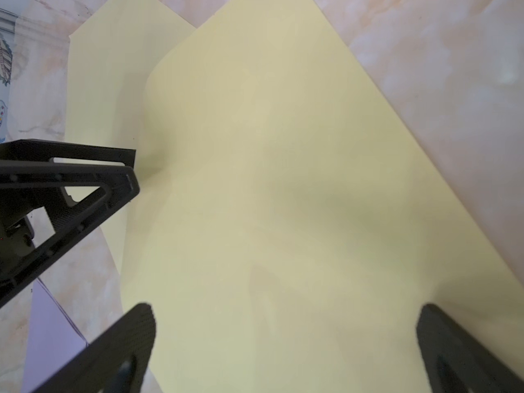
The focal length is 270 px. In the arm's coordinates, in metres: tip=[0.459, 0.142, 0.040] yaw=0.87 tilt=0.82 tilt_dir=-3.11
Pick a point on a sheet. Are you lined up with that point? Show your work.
Sheet: at (301, 227)
Going straight down, the gripper lands at: (326, 302)
Gap right in the picture ~ -0.012 m
Gap up in the picture ~ 0.029 m
Picture right, in the arm's axes = (cos(yaw), sin(yaw)) = (cos(0.87), sin(0.87)) = (0.645, 0.764)
Picture up, in the arm's axes = (-sin(yaw), cos(yaw)) = (-0.764, 0.645)
Move = gap right * picture right + gap up * picture up = -0.012 * (0.645, 0.764) + 0.029 * (-0.764, 0.645) = (-0.030, 0.010) m
Target = tip + move = (0.459, 0.142) + (-0.030, 0.010) = (0.429, 0.152) m
Length of the move = sqrt((-0.030)**2 + 0.010**2) = 0.032 m
Lined up (within 0.02 m)? 0.032 >= 0.02, so no
